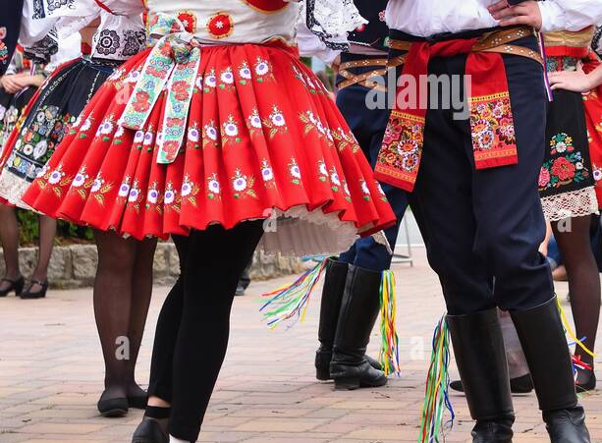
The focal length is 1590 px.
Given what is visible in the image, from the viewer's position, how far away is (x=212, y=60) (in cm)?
461

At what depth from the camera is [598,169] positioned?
6376mm

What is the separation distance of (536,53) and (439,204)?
0.54m

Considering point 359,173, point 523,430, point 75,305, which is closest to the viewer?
point 359,173

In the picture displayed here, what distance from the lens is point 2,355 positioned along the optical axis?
7910mm

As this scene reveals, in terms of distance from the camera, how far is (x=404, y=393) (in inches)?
259

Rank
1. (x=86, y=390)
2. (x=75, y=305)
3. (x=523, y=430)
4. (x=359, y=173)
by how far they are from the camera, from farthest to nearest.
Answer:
(x=75, y=305)
(x=86, y=390)
(x=523, y=430)
(x=359, y=173)

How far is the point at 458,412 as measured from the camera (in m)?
6.13

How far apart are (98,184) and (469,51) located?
1.15 metres

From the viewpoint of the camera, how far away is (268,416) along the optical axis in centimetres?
604

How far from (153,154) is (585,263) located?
8.03ft

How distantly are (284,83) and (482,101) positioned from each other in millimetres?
582

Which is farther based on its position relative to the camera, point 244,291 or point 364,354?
point 244,291

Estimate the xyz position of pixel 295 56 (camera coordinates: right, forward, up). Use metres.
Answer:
(-0.02, 4.75, 0.49)

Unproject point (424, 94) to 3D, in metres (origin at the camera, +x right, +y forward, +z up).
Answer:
(0.37, 4.74, 0.38)

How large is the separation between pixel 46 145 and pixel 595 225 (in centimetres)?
437

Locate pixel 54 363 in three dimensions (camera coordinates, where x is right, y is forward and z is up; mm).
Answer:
(-1144, 7559, -660)

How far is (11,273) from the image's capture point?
10.6m

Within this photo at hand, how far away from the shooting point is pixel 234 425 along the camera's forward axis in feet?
19.2

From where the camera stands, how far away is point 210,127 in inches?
177

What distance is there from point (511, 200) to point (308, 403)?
6.64 ft

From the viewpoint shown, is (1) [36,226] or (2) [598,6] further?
(1) [36,226]

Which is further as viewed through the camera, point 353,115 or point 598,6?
point 353,115
